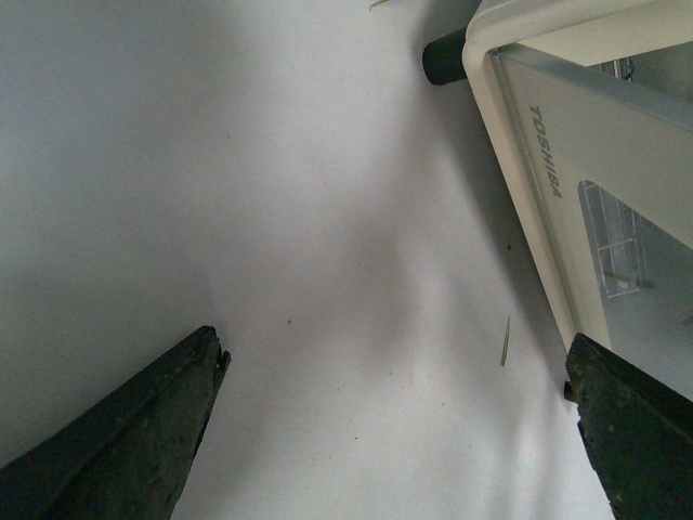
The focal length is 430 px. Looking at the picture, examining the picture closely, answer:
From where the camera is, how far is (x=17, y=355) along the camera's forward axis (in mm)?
74

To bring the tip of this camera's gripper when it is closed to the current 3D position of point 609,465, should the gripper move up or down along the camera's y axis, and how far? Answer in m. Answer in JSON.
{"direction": "down", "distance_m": 0.021}

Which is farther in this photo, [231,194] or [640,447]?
[231,194]

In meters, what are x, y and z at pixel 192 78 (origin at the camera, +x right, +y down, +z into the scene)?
(-0.035, -0.042, 0.097)

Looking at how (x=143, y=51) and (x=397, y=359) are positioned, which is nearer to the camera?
(x=143, y=51)

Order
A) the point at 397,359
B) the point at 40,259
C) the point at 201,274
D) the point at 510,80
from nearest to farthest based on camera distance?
1. the point at 40,259
2. the point at 201,274
3. the point at 510,80
4. the point at 397,359

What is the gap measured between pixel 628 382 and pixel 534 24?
0.339 ft

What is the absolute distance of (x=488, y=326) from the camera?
24.1cm

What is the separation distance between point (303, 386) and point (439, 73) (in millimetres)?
132

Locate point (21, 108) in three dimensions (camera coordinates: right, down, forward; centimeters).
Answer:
(-5.6, -2.7, 7.3)

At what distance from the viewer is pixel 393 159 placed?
0.161 meters

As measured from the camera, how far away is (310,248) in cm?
12.8

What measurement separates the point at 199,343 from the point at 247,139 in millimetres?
53

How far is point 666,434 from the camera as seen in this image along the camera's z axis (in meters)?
0.071

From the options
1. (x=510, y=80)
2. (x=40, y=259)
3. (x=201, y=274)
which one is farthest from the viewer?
(x=510, y=80)

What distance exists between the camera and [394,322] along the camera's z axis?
0.541 ft

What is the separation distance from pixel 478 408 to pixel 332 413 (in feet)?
0.408

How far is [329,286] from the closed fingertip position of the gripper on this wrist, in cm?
3.8

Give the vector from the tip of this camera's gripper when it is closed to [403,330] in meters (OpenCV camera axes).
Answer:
(0.012, 0.007, 0.068)

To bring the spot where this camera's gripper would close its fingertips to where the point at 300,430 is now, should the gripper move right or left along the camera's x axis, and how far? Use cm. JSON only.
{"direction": "left", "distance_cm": 2.4}

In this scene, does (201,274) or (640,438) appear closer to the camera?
(640,438)

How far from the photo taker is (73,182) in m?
0.080

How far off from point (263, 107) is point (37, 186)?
0.187ft

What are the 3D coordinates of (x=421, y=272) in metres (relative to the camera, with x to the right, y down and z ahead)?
(0.031, 0.003, 0.180)

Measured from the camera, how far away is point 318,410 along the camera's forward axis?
0.437 feet

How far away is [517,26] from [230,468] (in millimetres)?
148

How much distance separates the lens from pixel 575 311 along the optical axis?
23.5 cm
